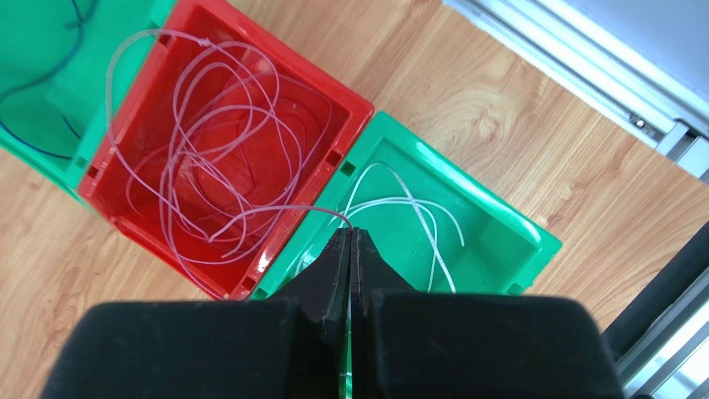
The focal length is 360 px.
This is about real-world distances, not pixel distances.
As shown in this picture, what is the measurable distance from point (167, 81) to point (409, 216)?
0.182m

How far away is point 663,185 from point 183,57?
32.9 centimetres

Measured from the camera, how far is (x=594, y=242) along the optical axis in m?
0.261

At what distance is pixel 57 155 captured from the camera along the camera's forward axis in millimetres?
254

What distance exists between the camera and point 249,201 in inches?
10.95

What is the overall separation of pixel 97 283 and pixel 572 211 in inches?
15.40

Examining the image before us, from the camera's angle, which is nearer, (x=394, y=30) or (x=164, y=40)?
(x=164, y=40)

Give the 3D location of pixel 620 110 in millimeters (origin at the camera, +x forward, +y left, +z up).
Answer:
(267, -204, 67)

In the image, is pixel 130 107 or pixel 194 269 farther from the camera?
pixel 194 269

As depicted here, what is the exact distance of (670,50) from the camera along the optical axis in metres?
0.262

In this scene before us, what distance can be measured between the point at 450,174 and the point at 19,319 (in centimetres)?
39.7

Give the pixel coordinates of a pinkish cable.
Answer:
[287,208]

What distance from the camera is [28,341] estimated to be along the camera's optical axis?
1.063 ft

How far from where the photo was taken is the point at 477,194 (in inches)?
7.26

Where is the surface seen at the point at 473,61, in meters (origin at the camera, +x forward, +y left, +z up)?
(0.251, -0.088, 0.097)

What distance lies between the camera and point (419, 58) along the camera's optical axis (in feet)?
0.835

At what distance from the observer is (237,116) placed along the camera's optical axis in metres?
0.270

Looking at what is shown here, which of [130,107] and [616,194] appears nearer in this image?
[130,107]
